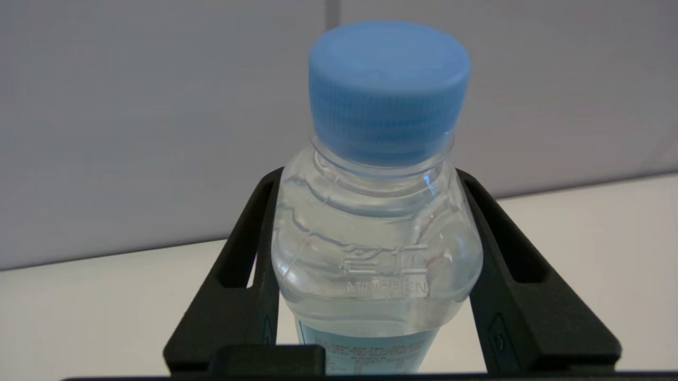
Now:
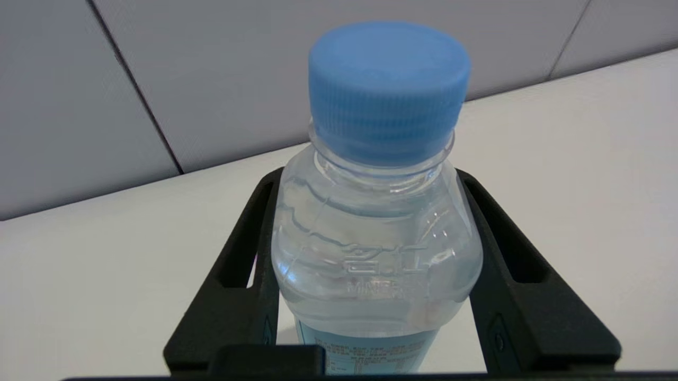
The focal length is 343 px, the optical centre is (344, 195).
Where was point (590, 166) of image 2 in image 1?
out of view
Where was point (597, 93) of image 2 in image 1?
out of view
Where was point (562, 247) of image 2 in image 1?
[663, 330]
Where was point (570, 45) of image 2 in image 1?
[665, 152]
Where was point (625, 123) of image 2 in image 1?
out of view
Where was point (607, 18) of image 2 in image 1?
out of view
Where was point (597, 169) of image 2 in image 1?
out of view
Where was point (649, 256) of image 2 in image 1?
out of view
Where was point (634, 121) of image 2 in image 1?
out of view
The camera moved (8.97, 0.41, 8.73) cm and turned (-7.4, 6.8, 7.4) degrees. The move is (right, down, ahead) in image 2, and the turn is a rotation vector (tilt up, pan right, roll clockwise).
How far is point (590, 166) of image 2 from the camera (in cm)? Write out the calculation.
In image 1: out of view, so can't triangulate
Depth ≈ 31.3 cm
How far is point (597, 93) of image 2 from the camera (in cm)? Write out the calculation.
In image 1: out of view, so can't triangulate
Depth ≈ 38.5 cm
